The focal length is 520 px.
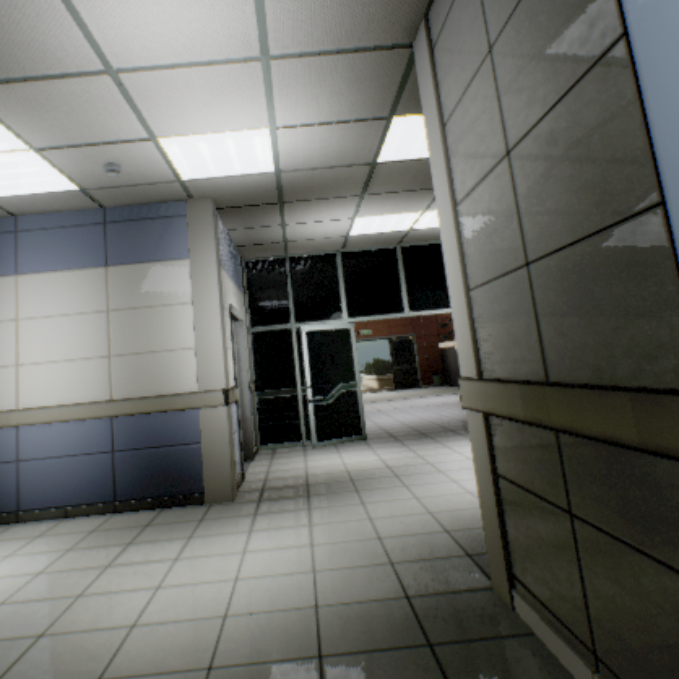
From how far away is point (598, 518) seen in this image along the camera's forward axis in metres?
1.95

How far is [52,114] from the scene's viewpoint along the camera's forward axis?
349 cm

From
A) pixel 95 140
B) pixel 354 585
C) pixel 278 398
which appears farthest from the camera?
pixel 278 398

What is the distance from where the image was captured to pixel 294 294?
907 centimetres

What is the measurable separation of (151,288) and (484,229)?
410 cm

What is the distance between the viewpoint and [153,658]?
260 cm

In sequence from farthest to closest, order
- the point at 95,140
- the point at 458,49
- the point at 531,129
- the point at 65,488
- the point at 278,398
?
the point at 278,398, the point at 65,488, the point at 95,140, the point at 458,49, the point at 531,129

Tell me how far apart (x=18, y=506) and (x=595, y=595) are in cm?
545

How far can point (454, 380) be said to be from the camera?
842 inches

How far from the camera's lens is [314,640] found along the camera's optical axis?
267 cm

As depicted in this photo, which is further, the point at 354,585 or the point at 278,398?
the point at 278,398

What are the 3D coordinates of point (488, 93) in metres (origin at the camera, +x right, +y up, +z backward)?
(0.67, 1.13, -2.32)

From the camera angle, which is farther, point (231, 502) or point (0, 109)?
point (231, 502)

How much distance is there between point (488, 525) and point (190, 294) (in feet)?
12.7

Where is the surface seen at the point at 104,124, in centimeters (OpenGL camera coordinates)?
(-182, 167, -373)

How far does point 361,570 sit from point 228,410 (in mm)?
2625

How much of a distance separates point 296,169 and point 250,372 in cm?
434

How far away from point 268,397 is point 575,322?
24.3ft

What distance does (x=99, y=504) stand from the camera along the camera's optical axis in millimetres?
5439

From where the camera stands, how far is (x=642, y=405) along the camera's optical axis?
5.00 ft

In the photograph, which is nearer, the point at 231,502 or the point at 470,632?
the point at 470,632

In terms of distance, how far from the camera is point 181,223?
18.5ft

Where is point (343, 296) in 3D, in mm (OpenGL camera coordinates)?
(43, 797, -9112)
